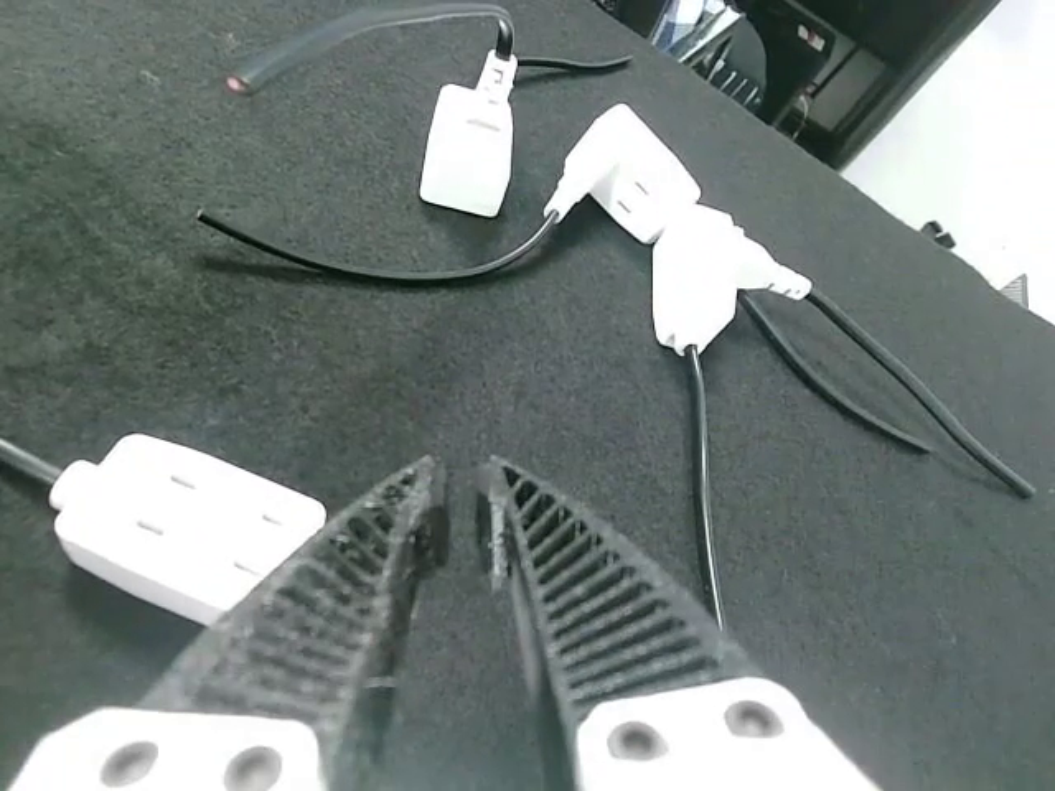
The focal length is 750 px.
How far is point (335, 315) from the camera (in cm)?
22.7
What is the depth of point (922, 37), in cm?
117.8
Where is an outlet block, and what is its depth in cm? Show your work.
Pixel: (173, 519)
Edges: (148, 600), (209, 454)
Span in pixels = sqrt((209 - 148)^2 + (600 - 454)^2) = 158 px
Real span: about 3.3 cm
Depth = focal length * real span / span in pixels = 750 * 3.3 / 158 = 15.7 cm
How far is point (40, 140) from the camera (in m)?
0.224
